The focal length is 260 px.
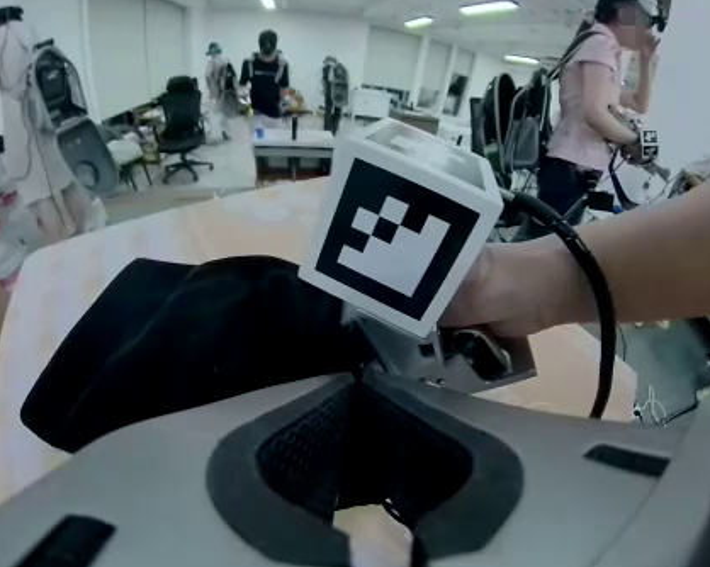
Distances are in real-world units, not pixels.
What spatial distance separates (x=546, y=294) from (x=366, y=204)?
4.51 inches

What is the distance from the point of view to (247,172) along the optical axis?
2.883m

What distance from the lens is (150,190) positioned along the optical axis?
2229 millimetres

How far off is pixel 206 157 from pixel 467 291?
4049 mm

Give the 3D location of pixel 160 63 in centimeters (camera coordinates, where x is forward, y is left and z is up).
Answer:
(276.4, 335.7, 360.7)

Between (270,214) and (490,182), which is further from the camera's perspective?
(270,214)

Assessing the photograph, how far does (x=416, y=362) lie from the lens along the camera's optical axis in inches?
4.95

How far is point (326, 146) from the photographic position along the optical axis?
168.7 centimetres

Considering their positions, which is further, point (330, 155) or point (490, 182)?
point (330, 155)

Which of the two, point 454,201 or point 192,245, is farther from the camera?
point 192,245

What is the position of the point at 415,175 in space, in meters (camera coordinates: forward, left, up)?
(0.088, -0.022, 0.039)

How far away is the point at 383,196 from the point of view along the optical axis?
0.306ft

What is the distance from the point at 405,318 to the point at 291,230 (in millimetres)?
331

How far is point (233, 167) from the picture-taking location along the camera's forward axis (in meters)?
2.935

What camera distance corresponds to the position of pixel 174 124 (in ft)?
7.587

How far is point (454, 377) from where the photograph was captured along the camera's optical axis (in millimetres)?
158

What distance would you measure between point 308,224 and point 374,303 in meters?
0.336
